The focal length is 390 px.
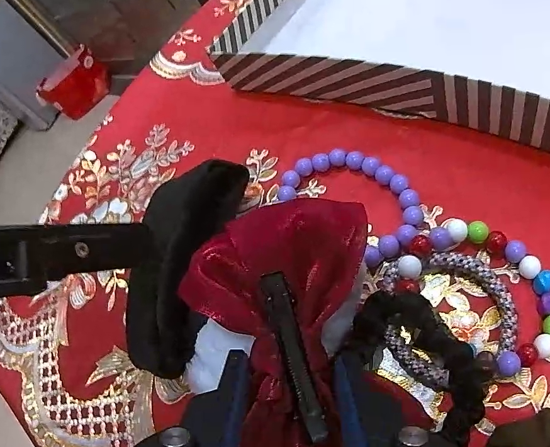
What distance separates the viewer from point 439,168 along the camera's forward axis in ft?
0.57

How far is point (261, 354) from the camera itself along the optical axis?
115mm

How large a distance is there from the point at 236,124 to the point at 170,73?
0.11 metres

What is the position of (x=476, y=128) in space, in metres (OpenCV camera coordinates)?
(0.099, -0.050, 0.172)

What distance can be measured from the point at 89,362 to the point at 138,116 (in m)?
0.19

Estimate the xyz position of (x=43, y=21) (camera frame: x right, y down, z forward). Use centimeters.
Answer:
(-149.0, -135.2, 194.0)

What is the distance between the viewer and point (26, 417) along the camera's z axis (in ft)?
0.66

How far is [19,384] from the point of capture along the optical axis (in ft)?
0.72

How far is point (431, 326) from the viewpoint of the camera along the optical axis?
0.399 ft

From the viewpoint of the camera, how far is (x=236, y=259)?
12.6 cm

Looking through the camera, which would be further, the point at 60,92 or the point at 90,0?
the point at 60,92

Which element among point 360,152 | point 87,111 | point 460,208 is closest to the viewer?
point 460,208

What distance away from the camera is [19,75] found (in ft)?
6.78

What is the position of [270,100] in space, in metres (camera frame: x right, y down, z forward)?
(-0.003, -0.080, 0.244)

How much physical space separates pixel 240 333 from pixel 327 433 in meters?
0.04

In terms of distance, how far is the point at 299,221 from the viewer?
127mm

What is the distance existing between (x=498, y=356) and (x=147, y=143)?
0.860 ft

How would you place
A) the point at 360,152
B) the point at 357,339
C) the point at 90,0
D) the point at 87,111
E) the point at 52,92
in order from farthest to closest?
the point at 87,111 → the point at 52,92 → the point at 90,0 → the point at 360,152 → the point at 357,339

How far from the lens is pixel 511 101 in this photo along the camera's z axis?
0.461ft

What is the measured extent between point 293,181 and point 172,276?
0.251 ft

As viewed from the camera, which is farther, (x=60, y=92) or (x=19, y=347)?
(x=60, y=92)

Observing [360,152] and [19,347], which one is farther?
[19,347]

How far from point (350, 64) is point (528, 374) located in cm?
16.1
